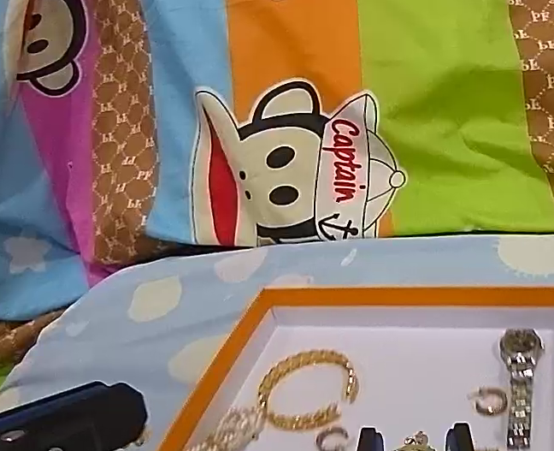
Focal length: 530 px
From the lens, the surface at (x=190, y=46) is about 524 mm away.
From the lens, the surface at (x=10, y=229) is about 622 mm away.
Going straight from the surface at (x=83, y=412) to the surface at (x=190, y=46) covers 452 mm.
The camera is separated from the surface at (x=163, y=42) by 549 mm.
Between the surface at (x=525, y=18) and the surface at (x=306, y=323), the lens is nearest to the surface at (x=306, y=323).
The vector from the surface at (x=347, y=303) to the surface at (x=10, y=229) has a length of 489 mm.
The depth of the surface at (x=347, y=303) is 333 mm.
